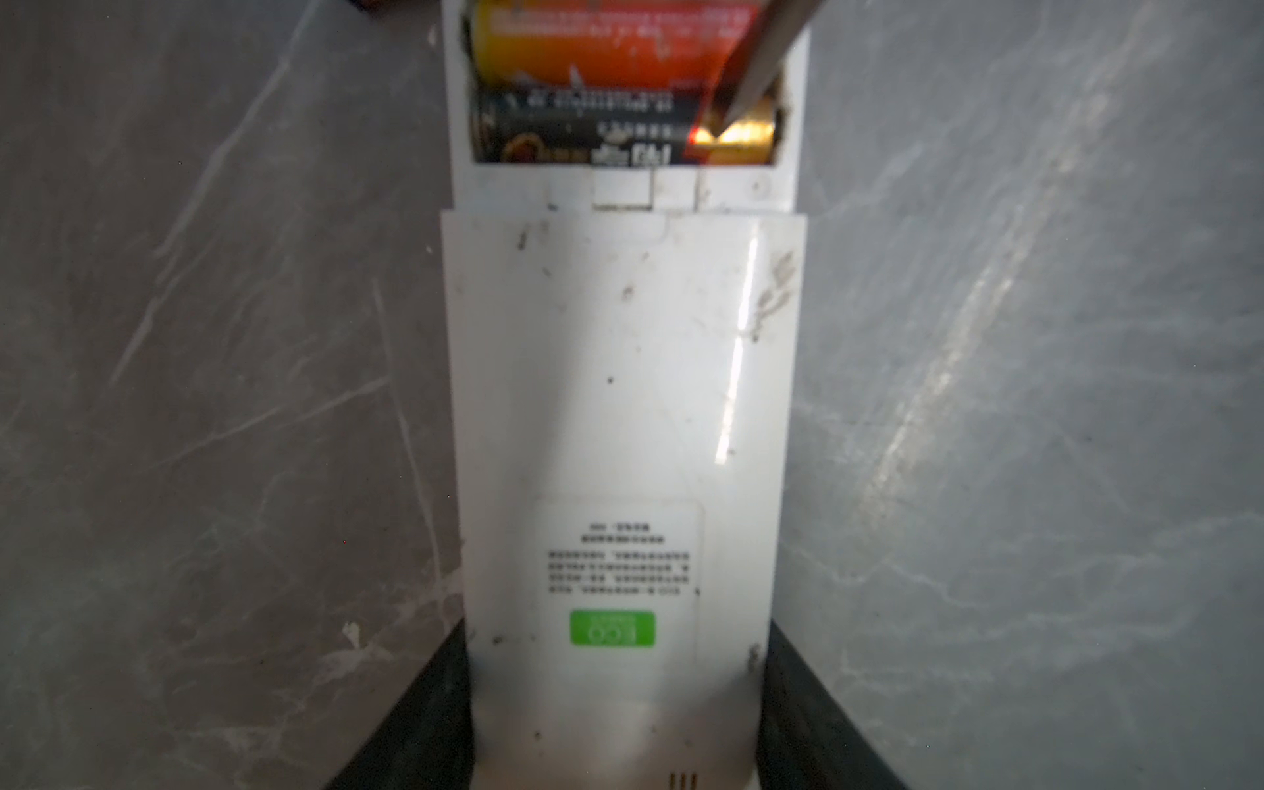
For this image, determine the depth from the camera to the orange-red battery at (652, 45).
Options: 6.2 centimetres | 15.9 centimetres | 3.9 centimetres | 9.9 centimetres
6.2 centimetres

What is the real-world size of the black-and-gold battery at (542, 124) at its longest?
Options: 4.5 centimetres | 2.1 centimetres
4.5 centimetres

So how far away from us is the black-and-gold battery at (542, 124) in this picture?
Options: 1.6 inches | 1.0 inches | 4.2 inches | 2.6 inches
2.6 inches

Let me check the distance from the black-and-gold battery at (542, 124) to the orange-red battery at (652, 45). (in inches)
0.7 inches.

